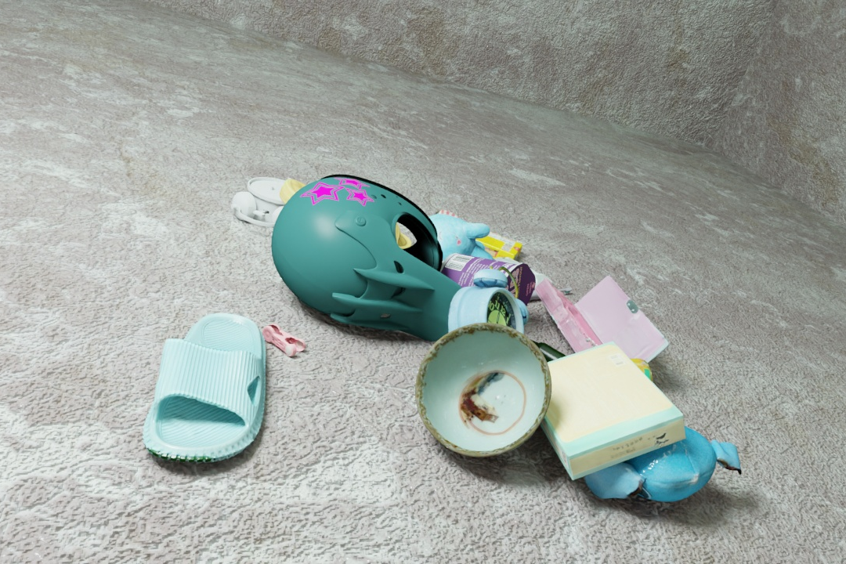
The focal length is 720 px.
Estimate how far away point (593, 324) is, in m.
1.110
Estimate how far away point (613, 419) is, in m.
0.864
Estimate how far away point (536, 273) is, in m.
1.327
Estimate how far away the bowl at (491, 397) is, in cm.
86.6
